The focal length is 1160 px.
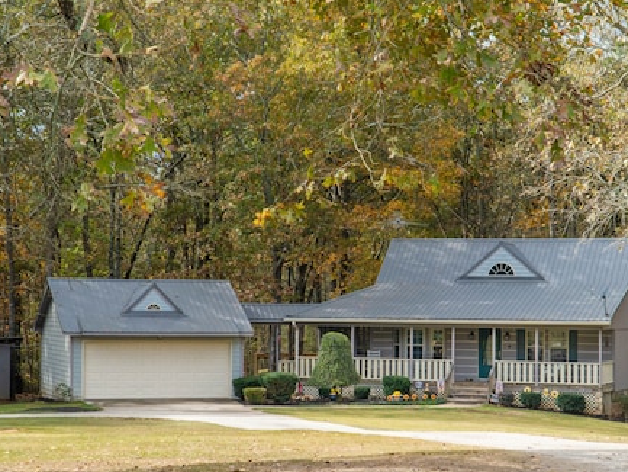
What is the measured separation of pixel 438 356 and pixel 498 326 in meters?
3.21

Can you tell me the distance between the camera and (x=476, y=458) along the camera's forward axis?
627 inches

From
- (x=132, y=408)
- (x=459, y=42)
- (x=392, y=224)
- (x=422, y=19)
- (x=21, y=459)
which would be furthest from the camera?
(x=392, y=224)

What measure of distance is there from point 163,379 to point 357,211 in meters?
10.8

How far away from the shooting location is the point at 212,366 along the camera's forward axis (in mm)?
34573

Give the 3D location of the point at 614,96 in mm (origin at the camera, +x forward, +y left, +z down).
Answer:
(18420, -4787, -2222)

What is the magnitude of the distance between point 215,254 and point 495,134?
11.7 meters

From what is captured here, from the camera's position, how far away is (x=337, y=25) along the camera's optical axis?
12313mm

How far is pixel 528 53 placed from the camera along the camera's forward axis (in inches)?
318

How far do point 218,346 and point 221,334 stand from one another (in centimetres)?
78

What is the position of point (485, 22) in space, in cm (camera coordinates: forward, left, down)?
(754, -111, -139)

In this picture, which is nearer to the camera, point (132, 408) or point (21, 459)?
point (21, 459)

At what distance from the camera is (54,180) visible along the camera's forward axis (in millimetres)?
9860

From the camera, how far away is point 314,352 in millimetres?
51111

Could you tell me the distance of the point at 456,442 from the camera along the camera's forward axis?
63.3 ft

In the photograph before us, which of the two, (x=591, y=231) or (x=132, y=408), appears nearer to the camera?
(x=591, y=231)

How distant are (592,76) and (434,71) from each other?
9357 millimetres

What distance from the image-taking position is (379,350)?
37871 mm

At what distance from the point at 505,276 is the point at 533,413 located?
24.7 feet

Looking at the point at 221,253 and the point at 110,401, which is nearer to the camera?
the point at 110,401

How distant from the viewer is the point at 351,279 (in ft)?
146

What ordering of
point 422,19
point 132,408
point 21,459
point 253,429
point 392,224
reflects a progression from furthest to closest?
point 392,224
point 132,408
point 253,429
point 21,459
point 422,19

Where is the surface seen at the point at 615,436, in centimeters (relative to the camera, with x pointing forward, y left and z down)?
(2315, -609, 404)
